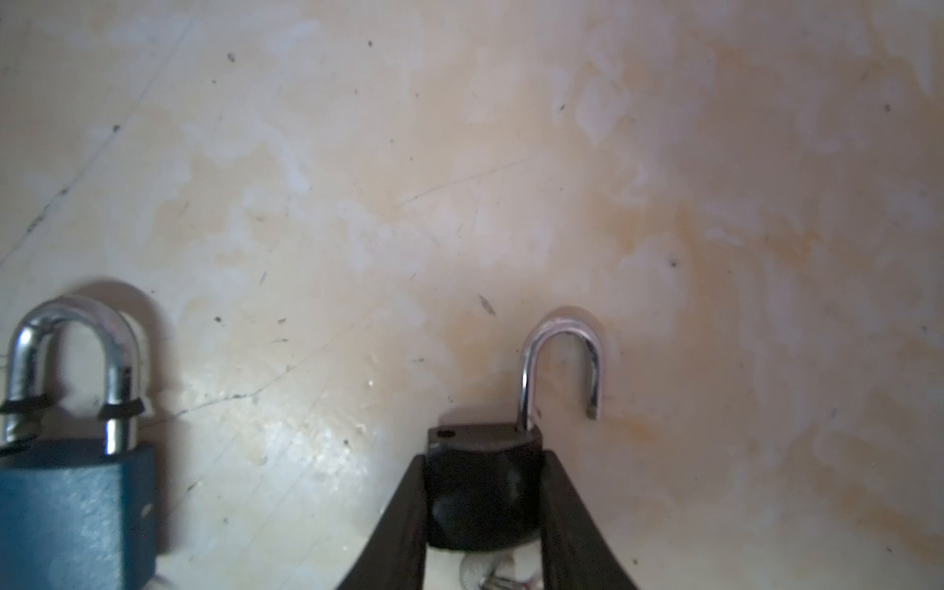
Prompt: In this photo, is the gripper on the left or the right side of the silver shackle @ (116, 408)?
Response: right

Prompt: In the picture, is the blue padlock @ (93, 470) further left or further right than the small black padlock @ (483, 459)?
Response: left

